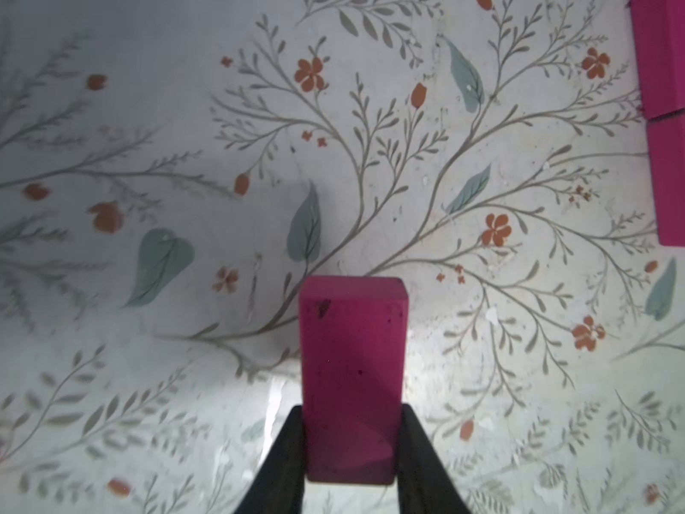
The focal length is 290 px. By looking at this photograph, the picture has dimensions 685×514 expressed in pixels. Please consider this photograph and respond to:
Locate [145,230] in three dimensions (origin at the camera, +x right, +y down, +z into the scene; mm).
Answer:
(-77, -10, 114)

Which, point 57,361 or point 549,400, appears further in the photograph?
point 549,400

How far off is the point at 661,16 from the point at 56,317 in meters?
0.28

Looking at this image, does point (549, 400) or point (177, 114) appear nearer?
point (177, 114)

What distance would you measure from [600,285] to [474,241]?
0.243 ft

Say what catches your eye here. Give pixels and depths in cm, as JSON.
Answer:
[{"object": "pink block", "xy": [350, 378], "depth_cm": 7.4}]

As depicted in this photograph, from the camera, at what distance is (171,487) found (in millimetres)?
124

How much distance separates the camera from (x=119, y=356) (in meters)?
0.12

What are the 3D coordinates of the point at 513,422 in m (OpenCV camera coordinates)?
(0.087, 0.079, 0.145)

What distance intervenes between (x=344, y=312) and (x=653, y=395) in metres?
0.20

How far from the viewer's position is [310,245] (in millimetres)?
123

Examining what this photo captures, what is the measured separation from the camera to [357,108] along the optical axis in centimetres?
12.1

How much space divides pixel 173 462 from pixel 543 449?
17.9 centimetres

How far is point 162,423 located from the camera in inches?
4.79

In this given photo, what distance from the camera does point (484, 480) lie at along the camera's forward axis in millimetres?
146

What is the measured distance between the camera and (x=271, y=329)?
0.408ft

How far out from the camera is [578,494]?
0.15 meters
